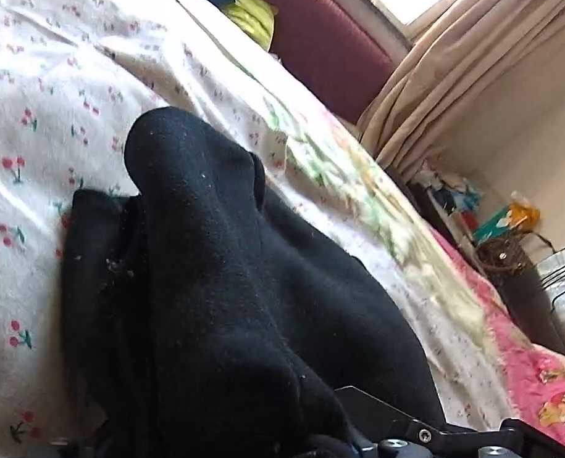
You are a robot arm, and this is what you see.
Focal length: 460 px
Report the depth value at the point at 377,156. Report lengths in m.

2.00

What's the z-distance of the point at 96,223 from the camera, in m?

0.20

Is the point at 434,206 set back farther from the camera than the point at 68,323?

yes

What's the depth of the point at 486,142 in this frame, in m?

2.20

